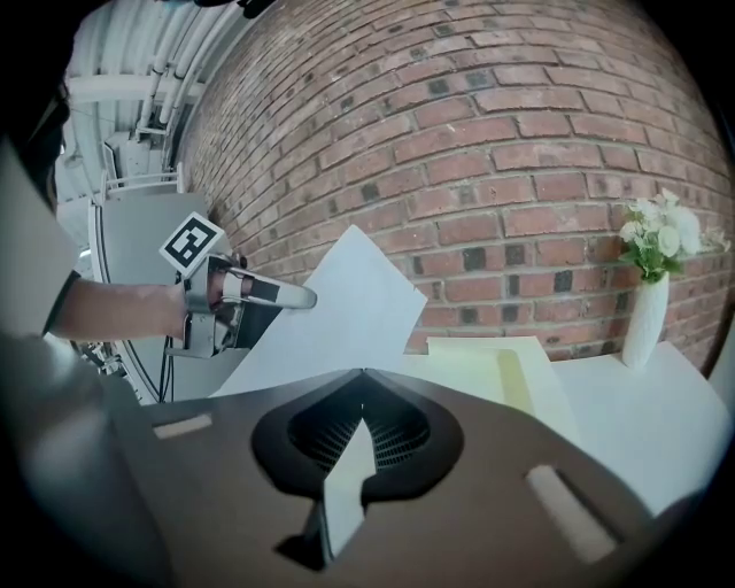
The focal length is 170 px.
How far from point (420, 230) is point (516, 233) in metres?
0.178

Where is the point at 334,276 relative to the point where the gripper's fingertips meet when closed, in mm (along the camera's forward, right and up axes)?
(125, -37, 71)

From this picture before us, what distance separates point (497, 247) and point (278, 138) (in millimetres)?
646

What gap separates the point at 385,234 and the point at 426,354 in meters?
0.302

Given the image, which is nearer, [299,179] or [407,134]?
[407,134]

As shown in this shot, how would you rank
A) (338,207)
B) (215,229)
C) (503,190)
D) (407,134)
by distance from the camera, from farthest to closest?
(338,207) → (407,134) → (503,190) → (215,229)

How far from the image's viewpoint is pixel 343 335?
0.720 ft

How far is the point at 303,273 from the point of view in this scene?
0.508 meters

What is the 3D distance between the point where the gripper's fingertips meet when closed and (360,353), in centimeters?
11.9

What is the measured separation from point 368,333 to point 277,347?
0.384 ft

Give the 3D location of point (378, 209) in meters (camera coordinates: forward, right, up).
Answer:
(0.347, 0.024, 0.168)

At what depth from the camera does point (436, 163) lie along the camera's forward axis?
0.267m

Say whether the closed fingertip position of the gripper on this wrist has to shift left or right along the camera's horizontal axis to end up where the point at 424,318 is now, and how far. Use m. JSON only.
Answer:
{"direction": "right", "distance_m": 0.137}

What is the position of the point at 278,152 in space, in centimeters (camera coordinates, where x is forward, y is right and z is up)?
(40.8, -26.7, 41.3)

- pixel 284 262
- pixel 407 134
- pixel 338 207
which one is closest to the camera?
pixel 407 134

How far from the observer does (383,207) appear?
0.341 meters

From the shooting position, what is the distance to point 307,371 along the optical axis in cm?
19.6

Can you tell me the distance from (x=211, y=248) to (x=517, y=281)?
46.4cm

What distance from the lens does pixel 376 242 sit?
0.374 m

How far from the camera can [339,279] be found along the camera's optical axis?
9.14 inches

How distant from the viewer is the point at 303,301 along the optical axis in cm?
20.1

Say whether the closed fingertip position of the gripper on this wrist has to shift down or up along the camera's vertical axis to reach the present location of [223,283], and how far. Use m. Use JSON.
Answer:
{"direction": "up", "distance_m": 0.060}

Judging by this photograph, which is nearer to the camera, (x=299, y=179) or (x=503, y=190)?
(x=503, y=190)

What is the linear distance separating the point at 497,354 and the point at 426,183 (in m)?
0.373

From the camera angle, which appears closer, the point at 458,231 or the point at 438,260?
the point at 458,231

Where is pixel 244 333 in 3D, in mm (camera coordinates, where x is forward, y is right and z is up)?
(193, -158, -57)

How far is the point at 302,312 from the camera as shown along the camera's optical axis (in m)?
0.209
